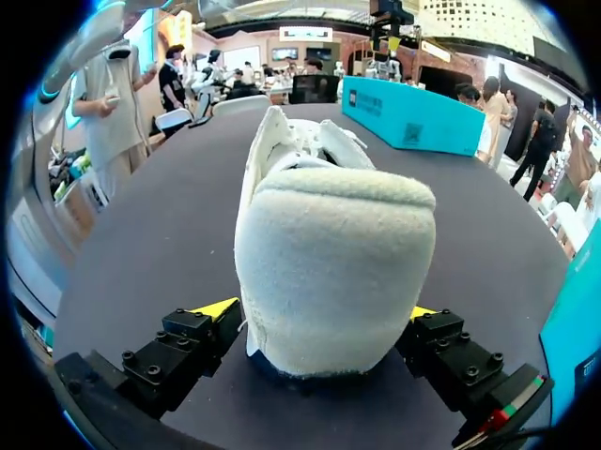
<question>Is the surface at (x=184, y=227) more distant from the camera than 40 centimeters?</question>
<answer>no</answer>
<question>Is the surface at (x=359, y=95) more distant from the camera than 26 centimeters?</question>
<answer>yes</answer>
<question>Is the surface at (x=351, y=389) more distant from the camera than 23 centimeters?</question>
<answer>no</answer>
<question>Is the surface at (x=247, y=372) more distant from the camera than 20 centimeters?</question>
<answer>no</answer>
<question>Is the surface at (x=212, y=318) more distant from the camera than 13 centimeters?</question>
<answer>no</answer>
